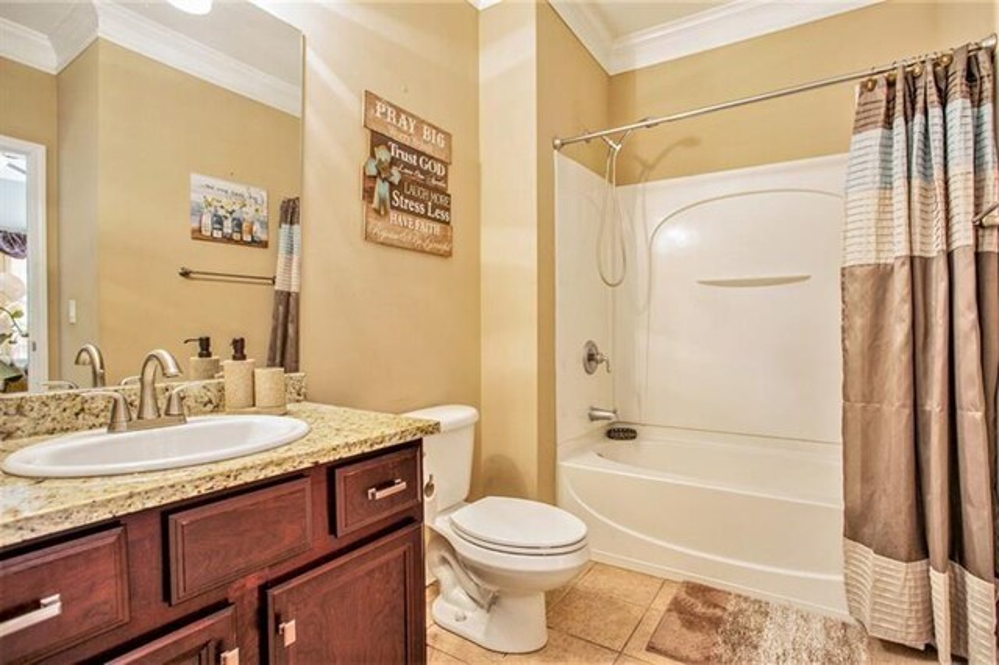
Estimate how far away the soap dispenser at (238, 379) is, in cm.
136.6
